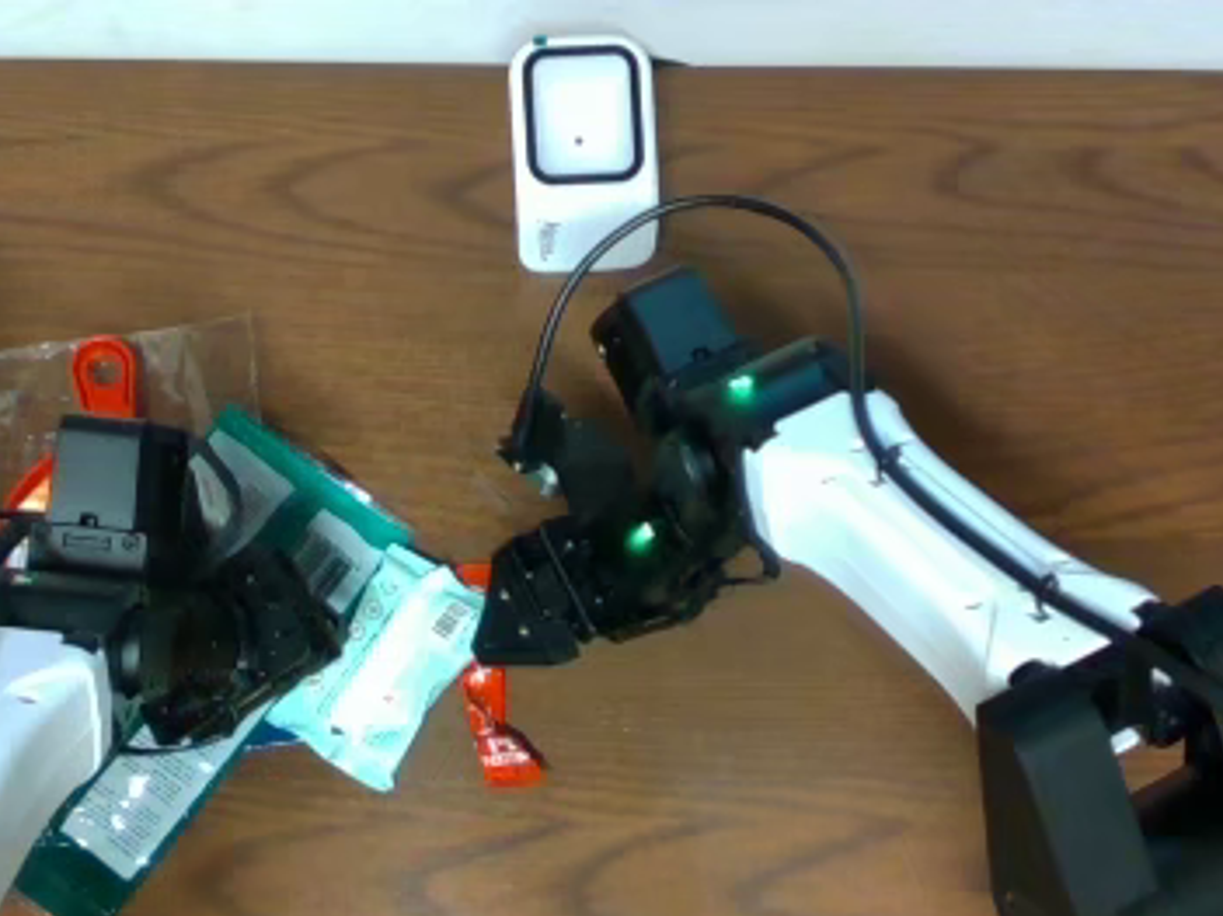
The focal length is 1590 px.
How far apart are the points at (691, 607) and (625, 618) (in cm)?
4.9
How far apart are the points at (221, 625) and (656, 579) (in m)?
0.21
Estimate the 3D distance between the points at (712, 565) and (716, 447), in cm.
12.5
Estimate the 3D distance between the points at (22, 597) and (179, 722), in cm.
18.8
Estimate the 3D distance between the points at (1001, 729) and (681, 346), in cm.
29.2
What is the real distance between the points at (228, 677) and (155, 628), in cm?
12.2
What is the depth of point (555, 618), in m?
0.79
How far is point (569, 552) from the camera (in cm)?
78.5
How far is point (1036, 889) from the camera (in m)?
0.52
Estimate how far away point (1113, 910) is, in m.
0.49
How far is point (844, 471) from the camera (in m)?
0.60
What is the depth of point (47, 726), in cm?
56.5
